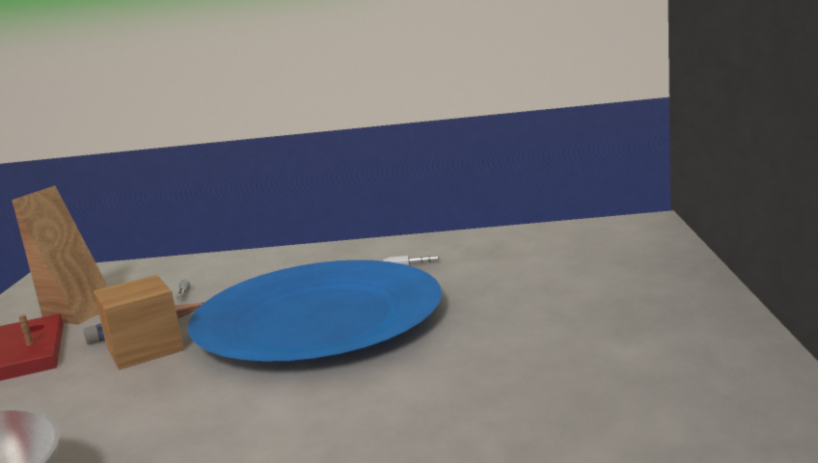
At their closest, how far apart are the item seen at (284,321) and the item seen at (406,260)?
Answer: 20 mm
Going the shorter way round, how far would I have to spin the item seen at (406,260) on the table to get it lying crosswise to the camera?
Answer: 2°
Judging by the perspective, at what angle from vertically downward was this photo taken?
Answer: 73°
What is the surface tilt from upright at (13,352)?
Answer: 90°
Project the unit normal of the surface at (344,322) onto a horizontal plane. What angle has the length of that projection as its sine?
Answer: 0°
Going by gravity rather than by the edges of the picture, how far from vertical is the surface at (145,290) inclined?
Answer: 90°
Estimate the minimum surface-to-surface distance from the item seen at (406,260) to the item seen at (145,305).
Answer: 212 mm
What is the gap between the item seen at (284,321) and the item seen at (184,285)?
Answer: 50 mm
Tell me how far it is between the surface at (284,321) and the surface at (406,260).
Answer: 156 mm
